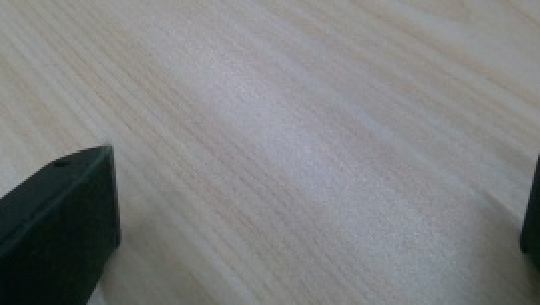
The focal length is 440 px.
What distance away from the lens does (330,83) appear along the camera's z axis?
0.118 meters

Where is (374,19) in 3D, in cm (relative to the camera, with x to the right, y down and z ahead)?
(3.1, -4.0, 12.7)

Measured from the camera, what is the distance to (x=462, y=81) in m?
0.118

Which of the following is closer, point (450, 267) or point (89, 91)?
point (450, 267)

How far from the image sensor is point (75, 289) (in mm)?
71

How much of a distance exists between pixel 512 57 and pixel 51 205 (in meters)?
0.120

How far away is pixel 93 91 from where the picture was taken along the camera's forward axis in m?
0.118

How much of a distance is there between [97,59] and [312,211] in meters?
0.073

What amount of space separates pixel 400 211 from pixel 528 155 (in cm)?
3.7

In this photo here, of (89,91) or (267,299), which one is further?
(89,91)

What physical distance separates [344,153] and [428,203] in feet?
0.076

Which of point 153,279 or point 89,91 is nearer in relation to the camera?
point 153,279

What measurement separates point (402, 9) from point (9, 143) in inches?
4.53

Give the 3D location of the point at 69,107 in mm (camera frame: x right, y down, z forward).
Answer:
(-53, -12, 116)

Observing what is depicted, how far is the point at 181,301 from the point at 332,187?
43 millimetres

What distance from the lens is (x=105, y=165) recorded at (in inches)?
3.06

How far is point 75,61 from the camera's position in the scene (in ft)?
0.401

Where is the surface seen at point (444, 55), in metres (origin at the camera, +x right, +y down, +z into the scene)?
(0.049, -0.028, 0.121)

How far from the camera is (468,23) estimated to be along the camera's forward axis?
0.126 meters

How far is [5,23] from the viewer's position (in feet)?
0.421

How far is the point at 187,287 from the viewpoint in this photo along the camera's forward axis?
0.097 metres
